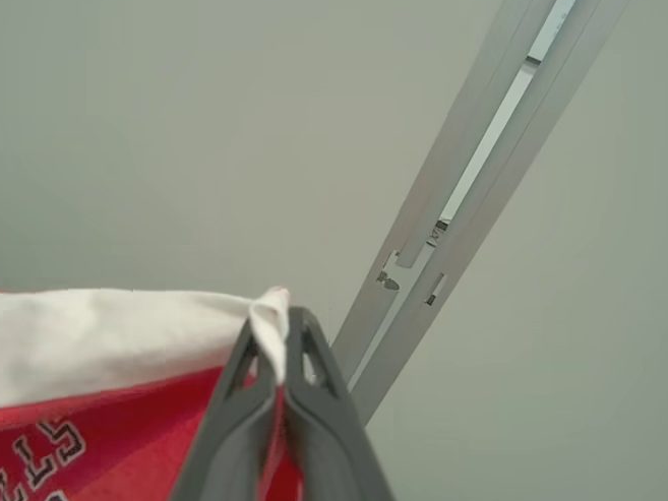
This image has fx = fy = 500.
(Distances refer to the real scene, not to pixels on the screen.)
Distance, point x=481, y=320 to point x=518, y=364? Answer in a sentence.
In the real scene, point x=481, y=320 and point x=518, y=364 are separated by 55 mm, point to point.
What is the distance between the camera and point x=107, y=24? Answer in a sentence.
Looking through the camera, point x=107, y=24 is about 503 mm away.
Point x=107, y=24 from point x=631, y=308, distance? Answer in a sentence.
A string stretched from point x=107, y=24 to point x=631, y=308 would measure 566 mm.
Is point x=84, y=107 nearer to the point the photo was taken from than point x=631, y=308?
nope
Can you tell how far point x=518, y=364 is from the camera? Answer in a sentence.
The distance from the camera to point x=518, y=364 is 502 mm.
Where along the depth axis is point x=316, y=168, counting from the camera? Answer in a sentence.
Relative to the camera, point x=316, y=168 sits at a depth of 495 mm.
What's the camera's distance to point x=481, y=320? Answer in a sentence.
The camera is separated from point x=481, y=320 by 499 mm.
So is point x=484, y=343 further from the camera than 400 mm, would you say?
yep
